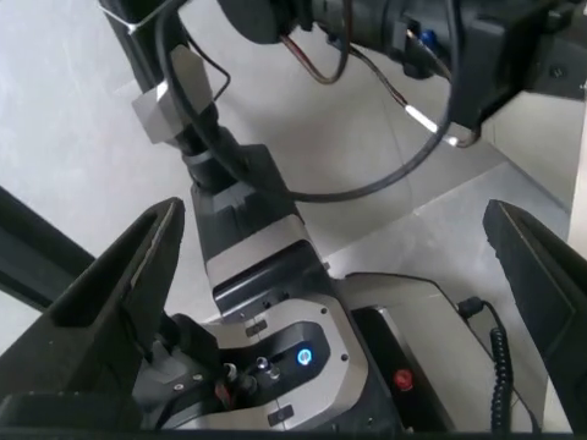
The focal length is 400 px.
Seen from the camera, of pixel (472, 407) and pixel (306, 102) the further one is pixel (306, 102).
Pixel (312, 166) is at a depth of 931 mm.
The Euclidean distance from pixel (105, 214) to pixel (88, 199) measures 45 mm.
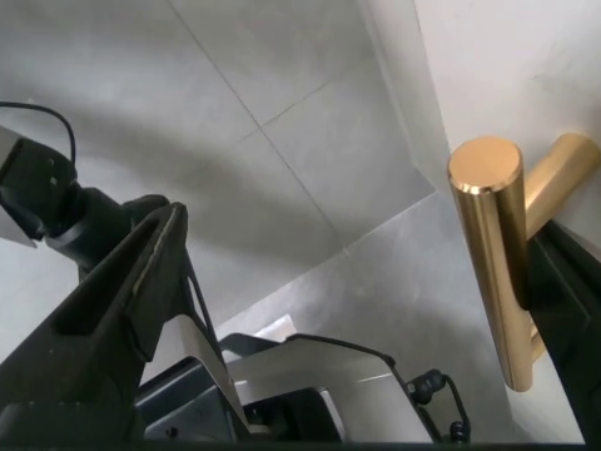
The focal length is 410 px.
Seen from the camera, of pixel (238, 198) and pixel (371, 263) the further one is pixel (371, 263).
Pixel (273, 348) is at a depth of 680 mm.
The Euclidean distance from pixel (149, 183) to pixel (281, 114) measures 256 mm.
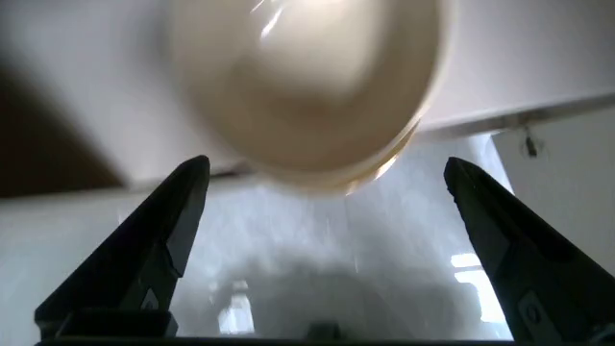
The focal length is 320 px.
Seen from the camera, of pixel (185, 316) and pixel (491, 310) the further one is pixel (185, 316).
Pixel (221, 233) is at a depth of 747 mm.
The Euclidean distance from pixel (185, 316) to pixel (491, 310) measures 684 mm.
